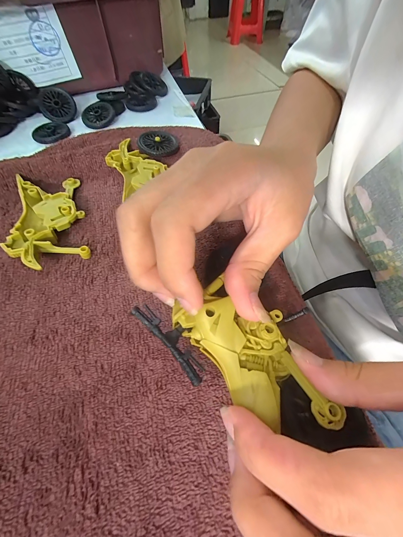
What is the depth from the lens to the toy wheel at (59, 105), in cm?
28.1
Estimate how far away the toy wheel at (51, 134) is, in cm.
26.3
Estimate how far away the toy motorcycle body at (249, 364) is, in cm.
11.2
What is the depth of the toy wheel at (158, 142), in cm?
22.8
